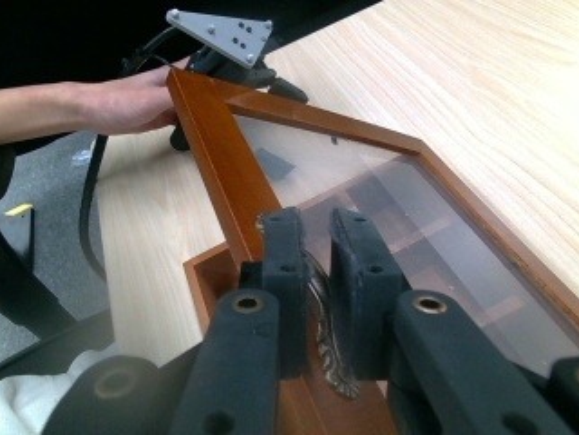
The estimated depth of the small ornate metal latch located at (324, 314) from the camera is 10.2 centimetres.
Comparing point (11, 267) with point (491, 174), the nearer to the camera is point (491, 174).
Point (531, 33) has a depth from the camera of 41.9 centimetres.
From where the picture was taken, point (408, 187) is about 28.4 centimetres away.
Along the camera's viewing axis, point (89, 115) is 34.6 centimetres out.
As far as I can tell, point (516, 231) is 30.3 centimetres from the camera.
Point (433, 124) sits 38.0 centimetres from the camera.
